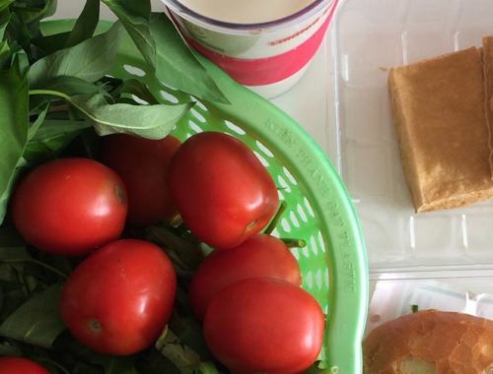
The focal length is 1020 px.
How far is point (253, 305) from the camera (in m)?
0.498
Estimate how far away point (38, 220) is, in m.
0.517
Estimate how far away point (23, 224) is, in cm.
52.6
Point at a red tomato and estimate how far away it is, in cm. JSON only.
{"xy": [221, 189], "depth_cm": 52.3}
